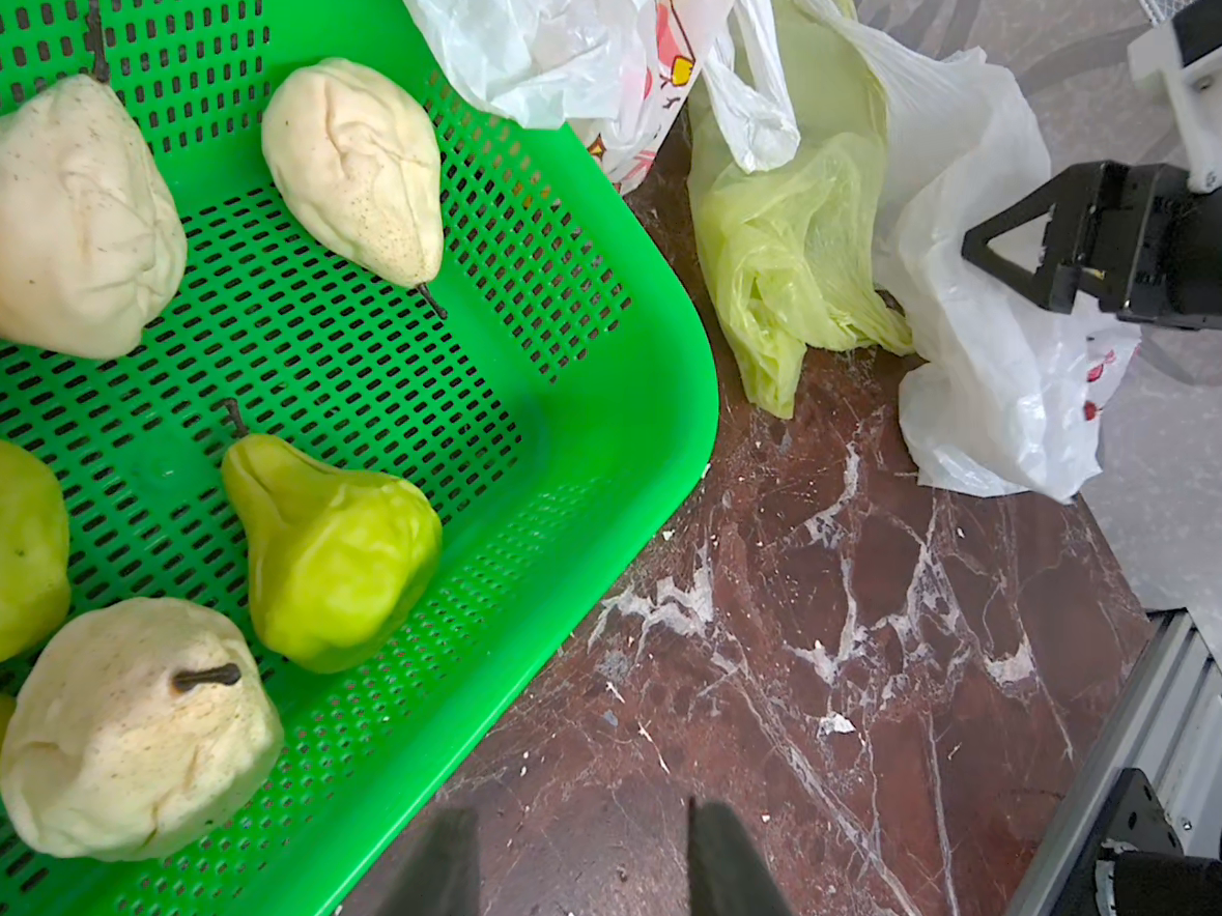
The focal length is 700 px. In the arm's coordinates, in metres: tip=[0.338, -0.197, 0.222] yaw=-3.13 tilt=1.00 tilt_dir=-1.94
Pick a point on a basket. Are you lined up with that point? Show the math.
Basket: pixel (682, 411)
Where the gripper would land if it went straight down: (373, 816)
Error right in the image ≈ 0.114 m
Error up in the image ≈ 0.141 m
Image right, in the arm's axes = (cos(yaw), sin(yaw)) = (cos(-3.13), sin(-3.13)) = (-1.000, -0.012)
Image up, in the arm's axes = (-sin(yaw), cos(yaw)) = (0.012, -1.000)
Move = error right · image right + error up · image up = 0.114 · (-1.000, -0.012) + 0.141 · (0.012, -1.000) = (-0.112, -0.142) m
New position = tip + move = (0.338, -0.197) + (-0.112, -0.142) = (0.226, -0.339) m
Distance to move = √((-0.112)² + (-0.142)²) = 0.181 m
Lined up (within 0.02 m)? 0.181 ≥ 0.02, so no
